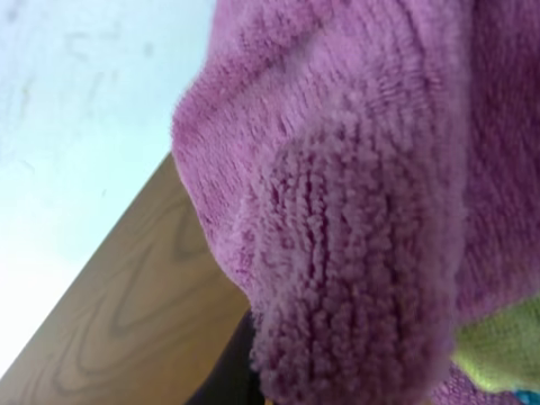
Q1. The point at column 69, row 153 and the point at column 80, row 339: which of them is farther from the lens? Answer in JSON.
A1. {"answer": "point at column 80, row 339"}

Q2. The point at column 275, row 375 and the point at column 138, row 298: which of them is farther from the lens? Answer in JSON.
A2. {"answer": "point at column 138, row 298"}

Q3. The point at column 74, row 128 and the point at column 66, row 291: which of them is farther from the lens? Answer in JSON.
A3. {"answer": "point at column 66, row 291"}

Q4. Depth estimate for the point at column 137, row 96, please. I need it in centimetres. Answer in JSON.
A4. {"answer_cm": 30.3}

